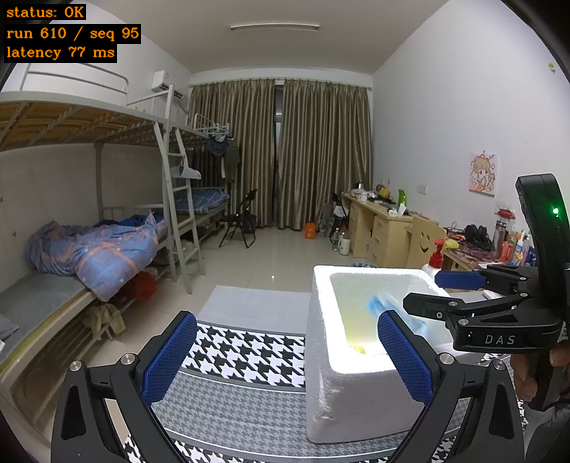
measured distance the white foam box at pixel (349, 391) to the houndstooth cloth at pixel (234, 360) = 0.20 metres
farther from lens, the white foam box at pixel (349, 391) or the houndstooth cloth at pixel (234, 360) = the houndstooth cloth
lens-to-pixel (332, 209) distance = 2.84 metres
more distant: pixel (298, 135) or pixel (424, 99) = pixel (298, 135)
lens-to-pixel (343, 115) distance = 2.68 metres
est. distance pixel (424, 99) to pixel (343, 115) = 1.49 metres
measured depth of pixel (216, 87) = 2.55 metres
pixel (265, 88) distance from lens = 2.58 metres
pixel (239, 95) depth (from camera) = 2.62 metres
